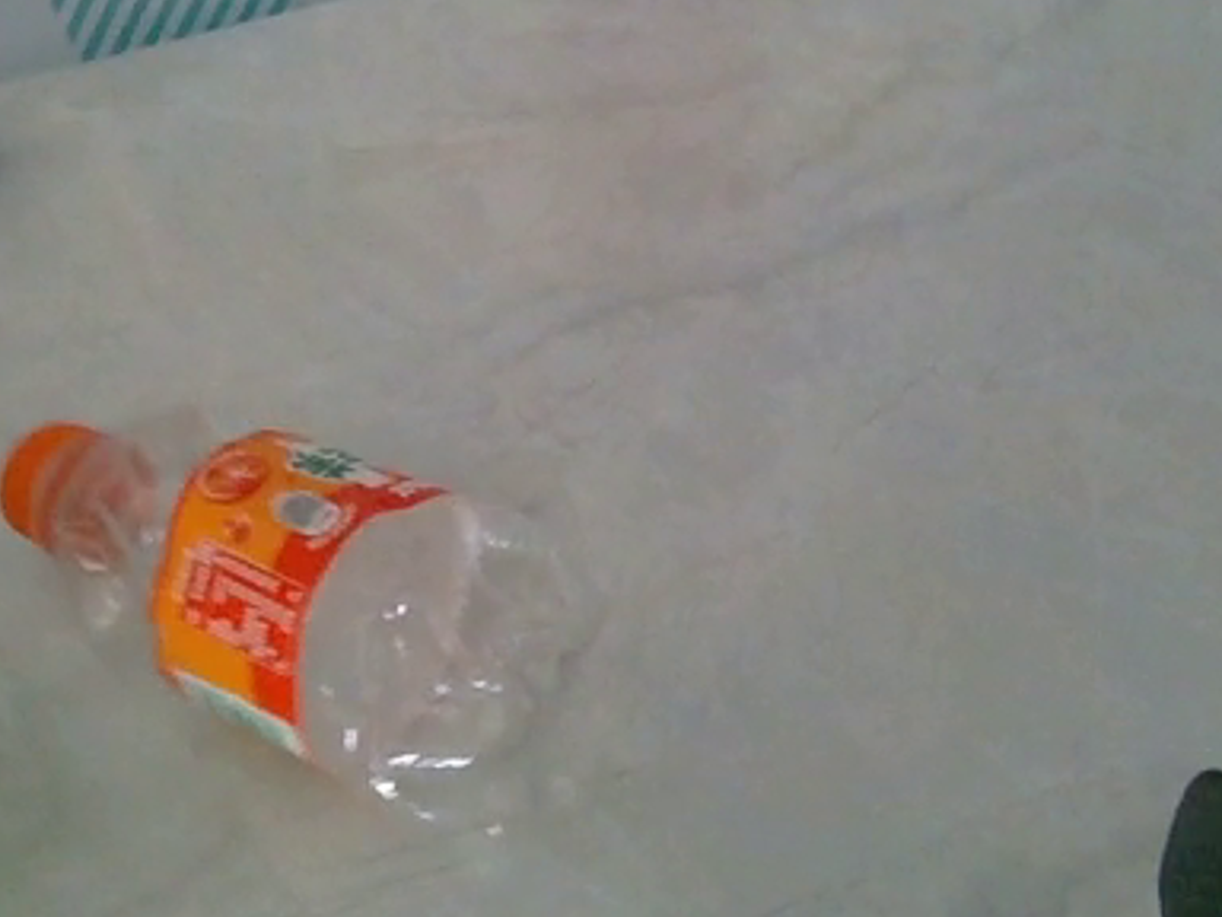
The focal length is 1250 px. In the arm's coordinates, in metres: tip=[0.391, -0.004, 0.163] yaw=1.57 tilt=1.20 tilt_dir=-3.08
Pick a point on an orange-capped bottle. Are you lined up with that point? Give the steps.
Orange-capped bottle: pixel (303, 609)
Where the gripper would land, going straight down: below the picture
Offset right in the picture ≈ -0.060 m
Offset up in the picture ≈ 0.084 m
Picture right, in the arm's axes = (cos(yaw), sin(yaw)) = (cos(1.57), sin(1.57)) = (0.001, 1.000)
Picture up, in the arm's axes = (-sin(yaw), cos(yaw)) = (-1.000, 0.001)
Move = offset right * picture right + offset up * picture up = -0.060 * (0.001, 1.000) + 0.084 * (-1.000, 0.001) = (-0.084, -0.060) m
Goal = tip + move = (0.391, -0.004) + (-0.084, -0.060) = (0.307, -0.064) m
Distance to move = sqrt((-0.084)^2 + (-0.060)^2) = 0.103 m
Lined up (within 0.02 m)? 0.103 >= 0.02, so no
